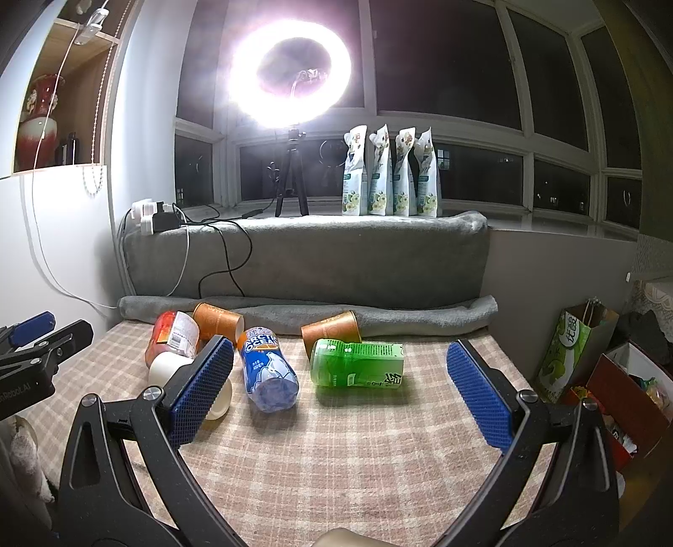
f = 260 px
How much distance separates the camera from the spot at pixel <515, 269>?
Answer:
18.2 in
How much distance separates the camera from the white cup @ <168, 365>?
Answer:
10.1 in
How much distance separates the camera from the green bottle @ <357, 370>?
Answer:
12.2 in
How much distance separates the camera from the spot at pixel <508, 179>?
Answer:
45.1 in
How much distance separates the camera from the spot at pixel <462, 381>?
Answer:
3.7 in
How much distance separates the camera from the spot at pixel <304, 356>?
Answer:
16.1 in
